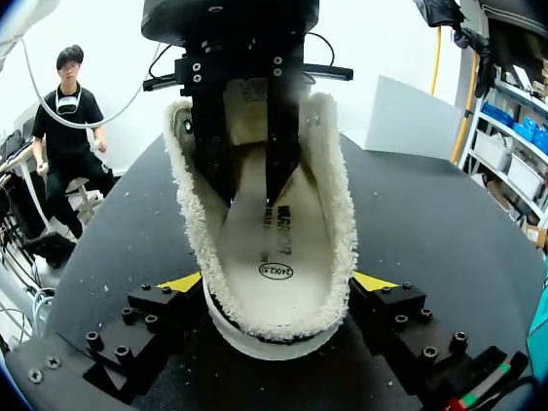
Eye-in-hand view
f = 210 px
Operator: Is the surface at 412,65 nearer to the camera than the surface at 197,67, or the other way round?
(1) the surface at 197,67
(2) the surface at 412,65
Robot: (1)
Operator: Quick sanity check: the shoe seen at 336,216 more than 20cm out from the camera?
(1) Yes
(2) No
Robot: (2)
Operator: I'd like to know which is nearer the camera: the surface at 387,74 or the surface at 188,141.
(1) the surface at 188,141
(2) the surface at 387,74
Robot: (1)
Operator: Which is further off, the surface at 176,281 or the surface at 380,120?
(1) the surface at 380,120
(2) the surface at 176,281
Robot: (1)
Operator: What depth does the camera see the surface at 199,62 at?
(1) 9cm
(2) 90cm
(3) 42cm
(4) 20cm
Robot: (1)
